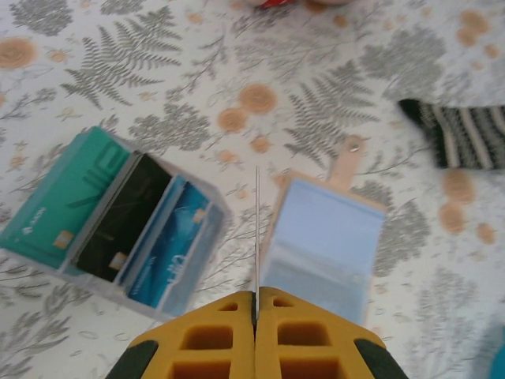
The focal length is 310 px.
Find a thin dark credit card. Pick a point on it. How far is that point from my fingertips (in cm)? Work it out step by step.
Where the fingertips would meet: at (255, 305), depth ≈ 9.3 cm
Thin dark credit card: at (106, 250), depth ≈ 20.6 cm
Forward = object depth − fingertip depth = 20.6 − 9.3 = 11.3 cm
Right of the fingertips ≈ -9.7 cm
Down from the fingertips ≈ 0.6 cm
Distance = √(forward² + right² + down²) = √(11.3² + (-9.7)² + 0.6²) = 14.9 cm
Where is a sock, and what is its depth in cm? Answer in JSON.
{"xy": [467, 136], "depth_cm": 34.8}
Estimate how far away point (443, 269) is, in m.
0.296
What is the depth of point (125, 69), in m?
0.324
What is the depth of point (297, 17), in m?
0.392
